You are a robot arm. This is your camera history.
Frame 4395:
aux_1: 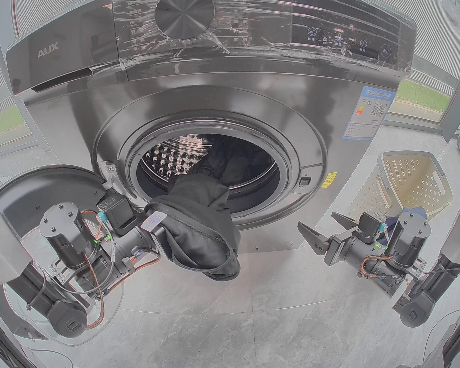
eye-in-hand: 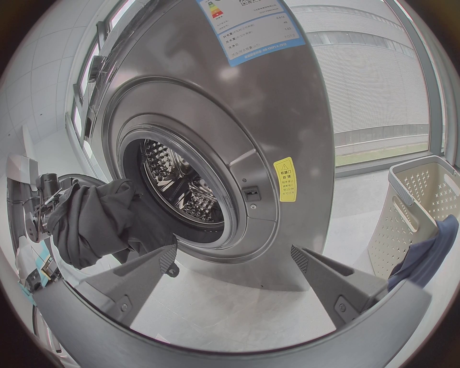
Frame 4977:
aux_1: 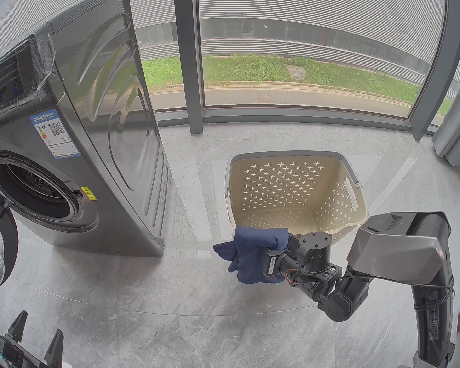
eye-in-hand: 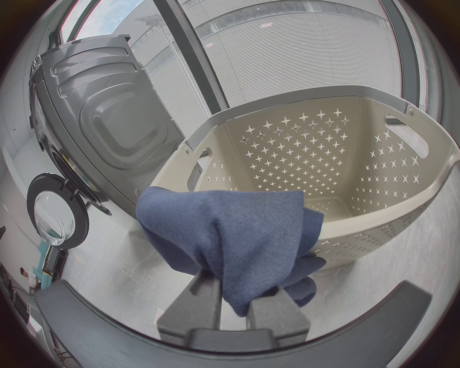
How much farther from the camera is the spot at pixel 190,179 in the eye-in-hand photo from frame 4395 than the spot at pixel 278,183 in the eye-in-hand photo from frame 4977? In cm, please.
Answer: 24.9
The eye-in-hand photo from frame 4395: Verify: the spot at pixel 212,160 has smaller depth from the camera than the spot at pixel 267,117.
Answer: No.
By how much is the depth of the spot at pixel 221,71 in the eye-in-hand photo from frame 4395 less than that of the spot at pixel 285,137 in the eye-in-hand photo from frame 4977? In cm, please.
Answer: 16.8
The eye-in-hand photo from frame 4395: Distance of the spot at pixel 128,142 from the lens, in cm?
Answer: 18.4
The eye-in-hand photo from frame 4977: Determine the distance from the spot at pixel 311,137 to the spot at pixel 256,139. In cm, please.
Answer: 12.7
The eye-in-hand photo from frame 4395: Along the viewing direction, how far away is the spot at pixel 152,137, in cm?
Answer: 15.9
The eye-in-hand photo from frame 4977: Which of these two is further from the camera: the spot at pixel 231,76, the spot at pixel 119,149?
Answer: spot at pixel 231,76
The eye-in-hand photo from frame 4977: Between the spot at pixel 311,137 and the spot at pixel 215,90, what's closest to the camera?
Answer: spot at pixel 311,137
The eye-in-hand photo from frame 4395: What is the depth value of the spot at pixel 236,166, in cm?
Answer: 14.5
